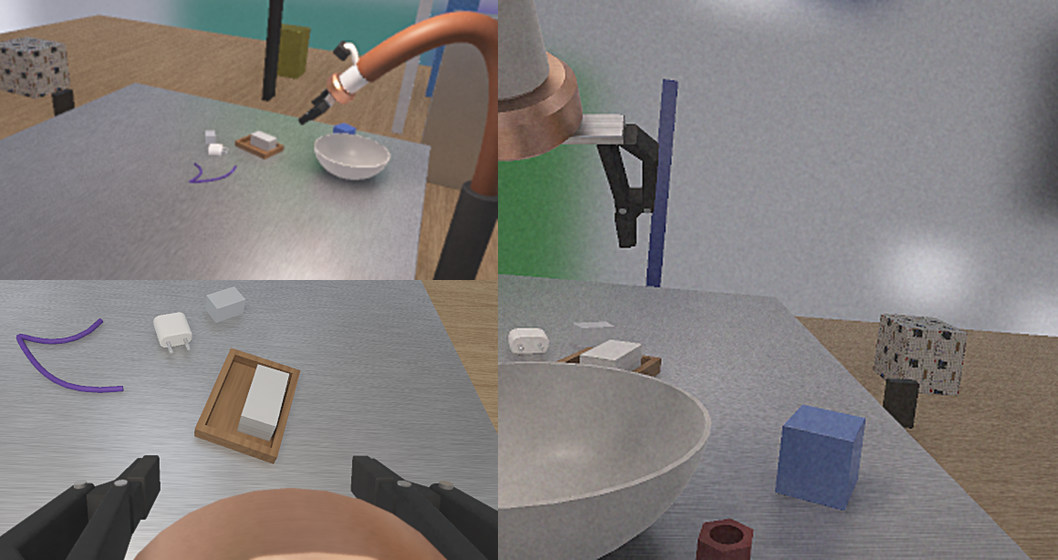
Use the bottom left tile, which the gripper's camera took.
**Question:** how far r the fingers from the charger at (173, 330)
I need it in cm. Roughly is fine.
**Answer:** around 24 cm

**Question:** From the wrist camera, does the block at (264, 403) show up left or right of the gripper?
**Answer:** right

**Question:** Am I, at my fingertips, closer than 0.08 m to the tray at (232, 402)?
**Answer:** no

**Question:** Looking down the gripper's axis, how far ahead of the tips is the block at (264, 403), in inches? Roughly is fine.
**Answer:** around 6 in

